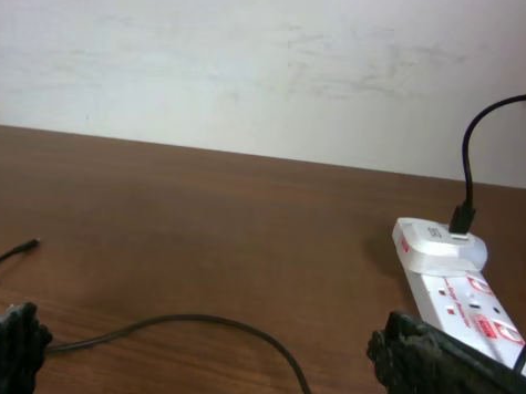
1. how far left or right do the fingers have to go to be in line with the white adapter at x=442, y=259
8.1 in to the right to line up with the white adapter at x=442, y=259.
2. How far forward is the white adapter at x=442, y=259, measured from the fingertips along where the gripper points?
Around 7.9 in forward.
